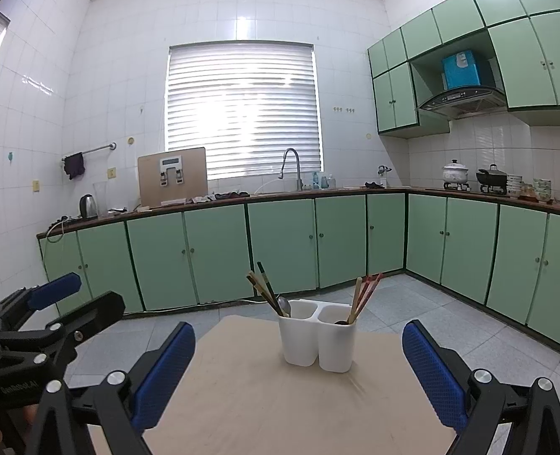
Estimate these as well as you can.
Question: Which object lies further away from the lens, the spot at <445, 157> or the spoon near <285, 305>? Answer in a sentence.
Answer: Of the spot at <445, 157> and the spoon near <285, 305>, the camera is farther from the spot at <445, 157>.

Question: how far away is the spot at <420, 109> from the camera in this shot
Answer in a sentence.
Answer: In camera coordinates, the spot at <420, 109> has a depth of 185 centimeters.

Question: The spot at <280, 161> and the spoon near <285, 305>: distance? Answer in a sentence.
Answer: The segment joining the spot at <280, 161> and the spoon near <285, 305> has a length of 197 centimeters.

